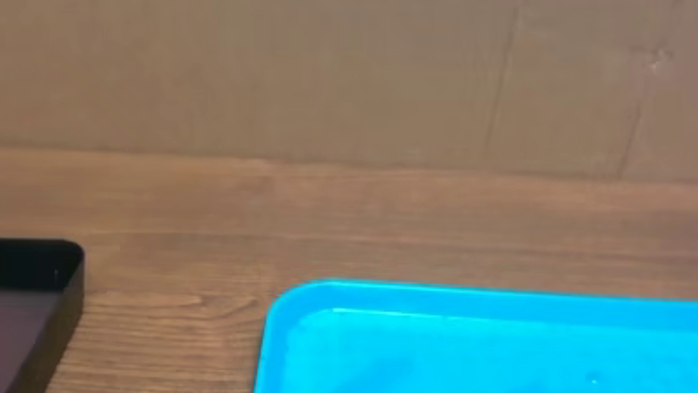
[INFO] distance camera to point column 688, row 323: 40.3 centimeters.
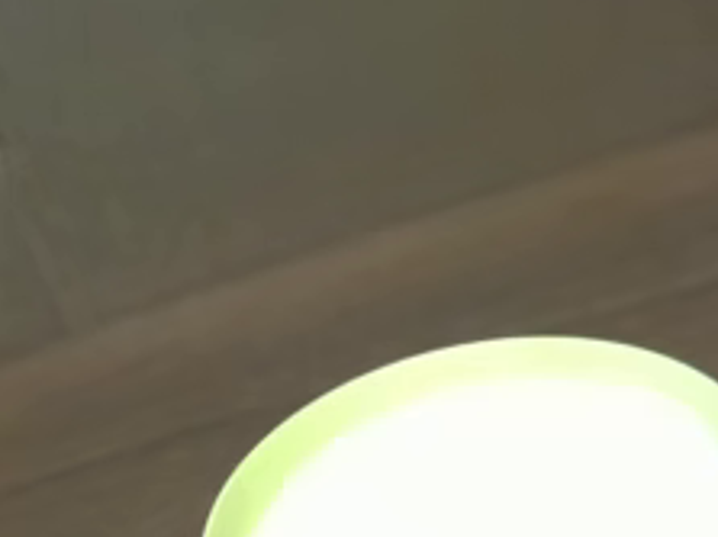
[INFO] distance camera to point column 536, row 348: 42.3 centimeters.
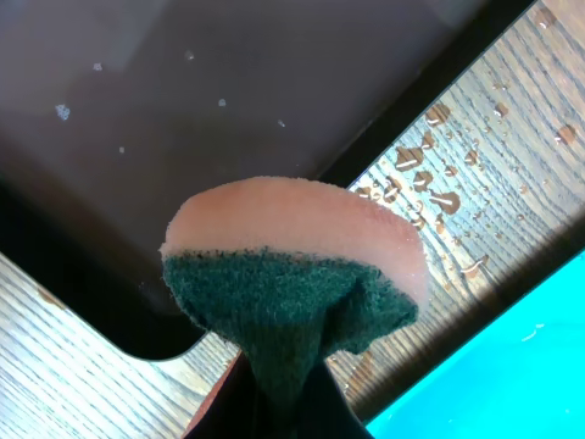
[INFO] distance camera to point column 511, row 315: 22.1 centimeters.
